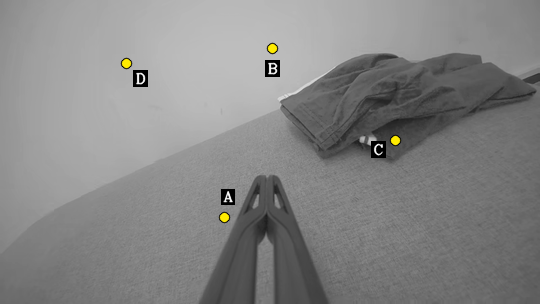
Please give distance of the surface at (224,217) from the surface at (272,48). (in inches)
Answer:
Close to 16.9 inches.
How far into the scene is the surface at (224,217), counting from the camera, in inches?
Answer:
The surface at (224,217) sits about 8.8 inches away.
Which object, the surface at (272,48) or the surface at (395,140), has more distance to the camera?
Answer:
the surface at (272,48)
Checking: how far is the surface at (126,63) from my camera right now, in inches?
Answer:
It's roughly 19.5 inches from the lens.
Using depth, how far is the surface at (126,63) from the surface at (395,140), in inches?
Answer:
I get 23.2 inches.
